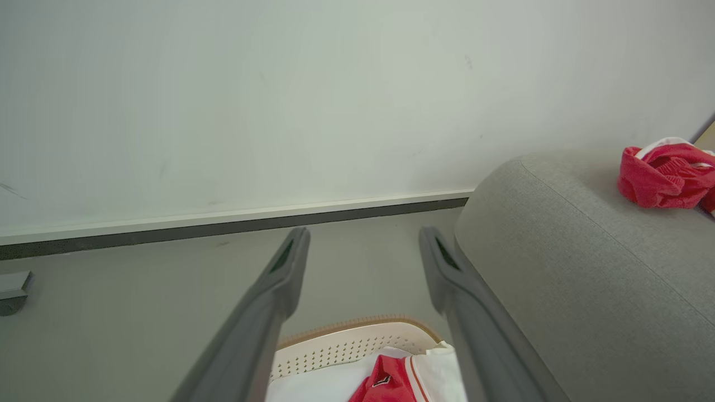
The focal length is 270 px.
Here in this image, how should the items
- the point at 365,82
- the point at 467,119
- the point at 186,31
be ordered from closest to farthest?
1. the point at 186,31
2. the point at 365,82
3. the point at 467,119

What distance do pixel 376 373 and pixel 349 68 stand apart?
0.543 m

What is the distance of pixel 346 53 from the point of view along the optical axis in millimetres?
500

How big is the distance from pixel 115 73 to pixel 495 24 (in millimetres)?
704

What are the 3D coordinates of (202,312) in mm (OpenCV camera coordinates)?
(-308, 195, 529)

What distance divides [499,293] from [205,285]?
1.976 ft

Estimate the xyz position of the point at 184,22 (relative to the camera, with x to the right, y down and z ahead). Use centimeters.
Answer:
(-26.4, -29.2, 39.6)

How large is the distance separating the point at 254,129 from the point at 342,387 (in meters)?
0.493

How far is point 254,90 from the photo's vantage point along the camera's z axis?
491 millimetres

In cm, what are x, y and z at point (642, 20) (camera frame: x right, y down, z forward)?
(73.8, -50.4, 64.9)

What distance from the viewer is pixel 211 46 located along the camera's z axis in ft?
1.401

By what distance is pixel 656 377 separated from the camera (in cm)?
30.6

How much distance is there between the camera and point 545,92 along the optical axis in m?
0.714

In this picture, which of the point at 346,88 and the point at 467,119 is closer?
the point at 346,88

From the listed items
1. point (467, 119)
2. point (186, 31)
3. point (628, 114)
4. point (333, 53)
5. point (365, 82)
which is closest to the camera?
point (186, 31)

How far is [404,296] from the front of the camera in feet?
2.072

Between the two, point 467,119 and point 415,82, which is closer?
point 415,82

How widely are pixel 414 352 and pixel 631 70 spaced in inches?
39.90

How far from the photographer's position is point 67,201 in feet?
1.654

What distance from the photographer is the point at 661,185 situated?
1.149 feet

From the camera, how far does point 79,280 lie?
1.736ft

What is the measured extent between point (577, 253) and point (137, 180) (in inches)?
31.06

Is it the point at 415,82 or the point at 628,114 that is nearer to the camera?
the point at 415,82
